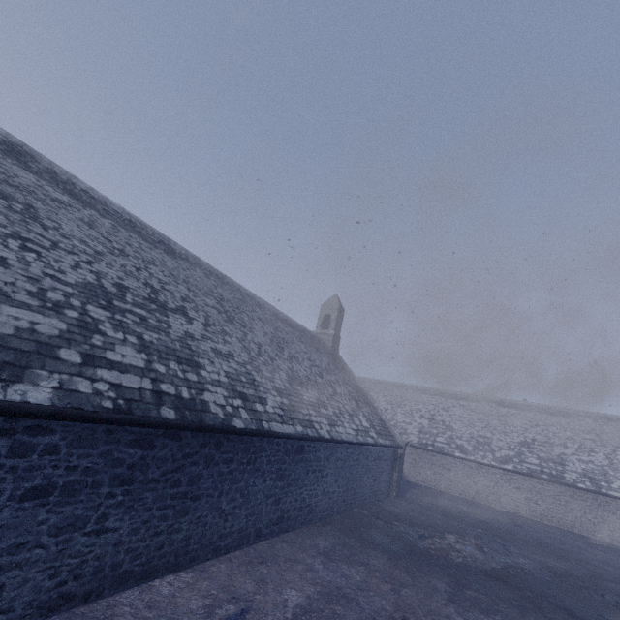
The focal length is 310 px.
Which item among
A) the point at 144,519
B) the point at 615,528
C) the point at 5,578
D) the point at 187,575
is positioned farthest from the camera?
the point at 615,528

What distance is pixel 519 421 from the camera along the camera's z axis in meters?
28.0

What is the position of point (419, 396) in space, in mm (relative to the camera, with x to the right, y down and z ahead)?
(11960, 9431, 33719)

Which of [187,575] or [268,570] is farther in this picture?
[268,570]

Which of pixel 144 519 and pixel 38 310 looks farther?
pixel 144 519

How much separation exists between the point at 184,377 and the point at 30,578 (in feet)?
12.3

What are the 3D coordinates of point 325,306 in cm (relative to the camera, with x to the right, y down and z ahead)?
(131, -28, 2538)

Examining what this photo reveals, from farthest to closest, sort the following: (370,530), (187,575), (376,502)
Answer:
(376,502)
(370,530)
(187,575)

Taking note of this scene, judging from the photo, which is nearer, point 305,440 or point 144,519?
point 144,519

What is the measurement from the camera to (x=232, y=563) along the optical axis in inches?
282

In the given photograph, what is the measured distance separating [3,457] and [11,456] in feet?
0.25

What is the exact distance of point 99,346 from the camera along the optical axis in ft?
19.2

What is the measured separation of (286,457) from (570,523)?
78.8ft

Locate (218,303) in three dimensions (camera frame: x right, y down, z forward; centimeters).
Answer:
(-367, -25, 1243)

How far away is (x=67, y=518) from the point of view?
4707 millimetres

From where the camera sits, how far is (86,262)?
7.58m

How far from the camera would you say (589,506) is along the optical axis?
21000 mm

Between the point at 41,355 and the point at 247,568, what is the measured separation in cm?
633

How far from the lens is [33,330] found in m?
5.00

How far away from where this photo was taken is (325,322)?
2575 cm

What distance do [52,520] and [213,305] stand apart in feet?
26.3

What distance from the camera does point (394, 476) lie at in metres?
18.7

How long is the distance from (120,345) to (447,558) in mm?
12361
